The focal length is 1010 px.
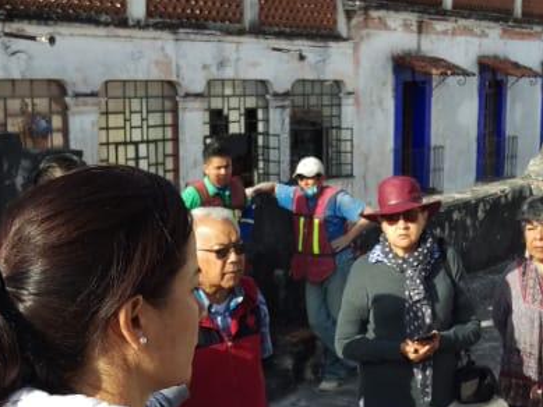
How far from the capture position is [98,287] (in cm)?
138

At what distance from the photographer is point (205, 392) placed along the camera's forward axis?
3.61m

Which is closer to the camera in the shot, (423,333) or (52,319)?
(52,319)

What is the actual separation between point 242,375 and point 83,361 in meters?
2.29

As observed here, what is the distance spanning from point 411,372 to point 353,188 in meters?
13.1

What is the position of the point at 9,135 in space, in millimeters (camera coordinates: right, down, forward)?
(-1435, -368, 5687)

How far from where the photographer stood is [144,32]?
12393 mm

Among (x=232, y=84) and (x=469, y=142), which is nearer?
(x=232, y=84)

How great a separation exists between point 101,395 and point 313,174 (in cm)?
592

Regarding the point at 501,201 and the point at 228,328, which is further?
the point at 501,201

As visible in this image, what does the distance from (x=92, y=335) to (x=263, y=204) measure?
6.10 metres

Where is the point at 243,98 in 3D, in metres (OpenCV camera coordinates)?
(-0.39, -1.53, 14.82)

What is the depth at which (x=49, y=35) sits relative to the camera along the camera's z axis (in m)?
11.1

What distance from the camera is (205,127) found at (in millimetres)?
13820

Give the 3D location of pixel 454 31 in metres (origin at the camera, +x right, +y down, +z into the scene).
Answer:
(3.43, -3.23, 18.86)

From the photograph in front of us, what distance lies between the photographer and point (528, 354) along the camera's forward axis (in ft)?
14.2

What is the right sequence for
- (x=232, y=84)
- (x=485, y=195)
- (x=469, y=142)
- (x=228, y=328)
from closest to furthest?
(x=228, y=328), (x=485, y=195), (x=232, y=84), (x=469, y=142)

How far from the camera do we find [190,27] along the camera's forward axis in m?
13.0

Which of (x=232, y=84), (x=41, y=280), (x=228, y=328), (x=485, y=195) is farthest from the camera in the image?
(x=232, y=84)

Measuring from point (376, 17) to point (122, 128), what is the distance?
5.51 metres

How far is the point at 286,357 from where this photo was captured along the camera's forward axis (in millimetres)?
7071

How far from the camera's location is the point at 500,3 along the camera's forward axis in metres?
20.4

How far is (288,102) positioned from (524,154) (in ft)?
29.0
